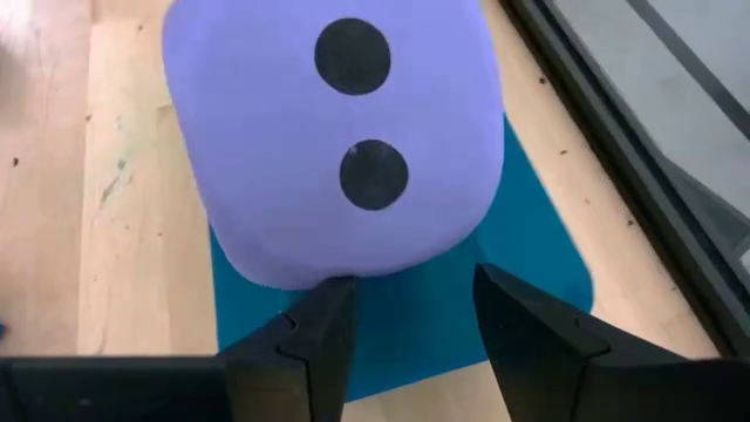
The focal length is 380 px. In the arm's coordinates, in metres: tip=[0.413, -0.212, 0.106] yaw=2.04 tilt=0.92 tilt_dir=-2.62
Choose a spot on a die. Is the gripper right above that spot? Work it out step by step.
Die: at (329, 141)
Going straight down, the gripper lands at: (413, 277)
Error right in the picture ≈ -0.019 m
Error up in the picture ≈ 0.016 m
Picture right, in the arm's axes = (cos(yaw), sin(yaw)) = (cos(2.04), sin(2.04)) = (-0.452, 0.892)
Picture up, in the arm's axes = (-sin(yaw), cos(yaw)) = (-0.892, -0.452)
Move = error right × picture right + error up × picture up = -0.019 × (-0.452, 0.892) + 0.016 × (-0.892, -0.452) = (-0.006, -0.024) m
Goal = tip + move = (0.413, -0.212) + (-0.006, -0.024) = (0.407, -0.236) m
Length of the move = √((-0.006)² + (-0.024)²) = 0.025 m
Lined up (within 0.02 m)? 0.025 ≥ 0.02, so no
